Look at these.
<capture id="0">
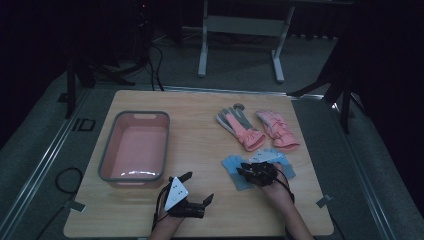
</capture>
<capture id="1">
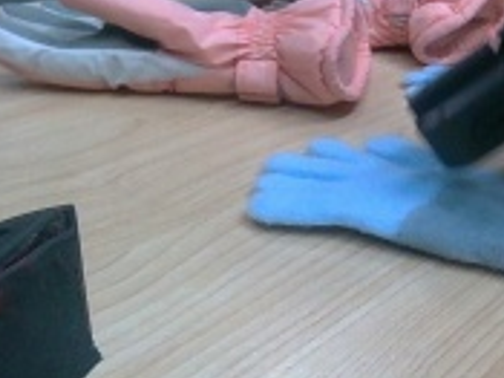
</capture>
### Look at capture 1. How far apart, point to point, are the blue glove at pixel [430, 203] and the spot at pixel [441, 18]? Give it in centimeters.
19.7 centimetres

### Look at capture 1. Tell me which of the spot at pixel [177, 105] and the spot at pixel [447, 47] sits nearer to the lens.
the spot at pixel [177, 105]

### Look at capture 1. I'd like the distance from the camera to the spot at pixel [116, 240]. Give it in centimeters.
23.3 centimetres

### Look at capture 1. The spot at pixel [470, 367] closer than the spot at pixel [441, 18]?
yes

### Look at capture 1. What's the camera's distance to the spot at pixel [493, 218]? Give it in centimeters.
22.1 centimetres

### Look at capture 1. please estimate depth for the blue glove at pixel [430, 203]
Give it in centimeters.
23.1 centimetres

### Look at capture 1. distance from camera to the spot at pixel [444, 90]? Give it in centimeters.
22.1 centimetres

